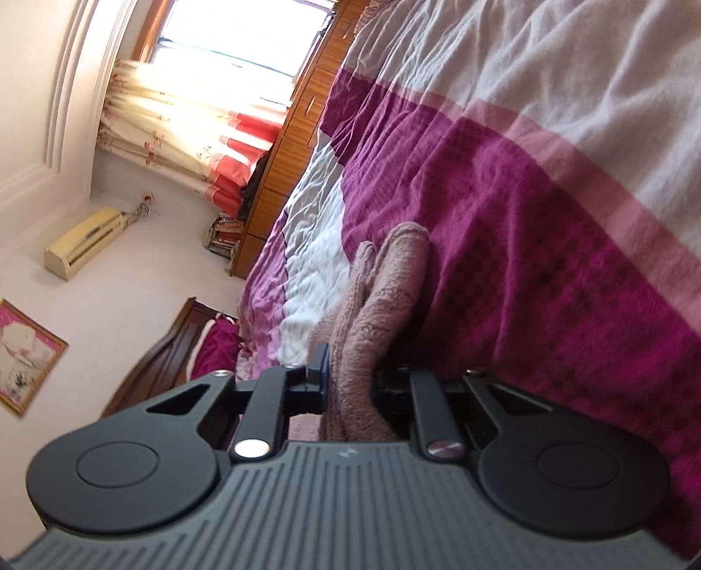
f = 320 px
What is the distance between the camera and the spot at pixel (69, 267)? Tell me briefly. -> 165.9cm, roughly.
What is the distance between the camera and the spot at pixel (554, 222)? Tell me briefly. -> 8.4cm, roughly.
What is the distance between the camera and the spot at pixel (404, 380)? Tell me briefly. -> 9.5cm, roughly.
What is the distance between the camera and the spot at pixel (153, 81)? Tell me briefly. -> 196.9cm, roughly.
What is the distance between the camera and the spot at pixel (100, 406)? Tell me briefly. -> 122.8cm, roughly.
What is the distance between the camera and the spot at pixel (523, 84)? Tell me briefly. -> 10.9cm, roughly.
